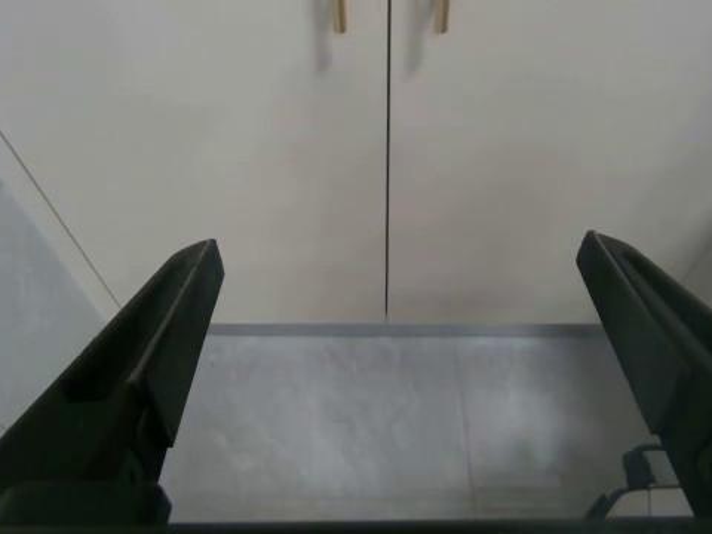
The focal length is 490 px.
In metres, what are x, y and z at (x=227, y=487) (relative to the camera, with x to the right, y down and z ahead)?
(-0.174, 0.299, 0.657)

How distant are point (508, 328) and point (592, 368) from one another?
14.7cm

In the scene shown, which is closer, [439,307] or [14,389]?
[14,389]

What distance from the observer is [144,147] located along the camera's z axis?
484 millimetres

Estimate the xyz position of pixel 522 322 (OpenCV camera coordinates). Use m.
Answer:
(0.248, 0.082, 0.715)

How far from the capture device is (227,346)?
2.619 feet

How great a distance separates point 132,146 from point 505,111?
36.1cm

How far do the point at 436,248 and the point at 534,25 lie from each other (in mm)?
272

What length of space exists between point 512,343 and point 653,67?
0.489 m

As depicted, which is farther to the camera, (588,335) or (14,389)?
(588,335)

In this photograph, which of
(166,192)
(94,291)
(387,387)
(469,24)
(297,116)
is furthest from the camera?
(387,387)

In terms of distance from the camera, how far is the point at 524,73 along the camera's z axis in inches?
16.75

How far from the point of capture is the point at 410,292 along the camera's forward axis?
0.661 metres

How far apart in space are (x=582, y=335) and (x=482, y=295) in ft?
0.826

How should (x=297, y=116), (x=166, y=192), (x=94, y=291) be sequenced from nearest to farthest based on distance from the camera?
(x=297, y=116) → (x=166, y=192) → (x=94, y=291)

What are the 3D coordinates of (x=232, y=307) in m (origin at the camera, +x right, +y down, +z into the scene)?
(-0.171, 0.056, 0.676)

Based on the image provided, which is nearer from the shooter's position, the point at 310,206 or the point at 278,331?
the point at 310,206

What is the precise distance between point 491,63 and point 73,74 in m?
0.363

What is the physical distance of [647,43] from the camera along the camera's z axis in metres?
0.404

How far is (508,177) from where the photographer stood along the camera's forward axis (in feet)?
1.686

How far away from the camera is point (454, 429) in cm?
70.6

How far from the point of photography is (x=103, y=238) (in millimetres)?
574

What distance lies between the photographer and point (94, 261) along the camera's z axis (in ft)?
1.982
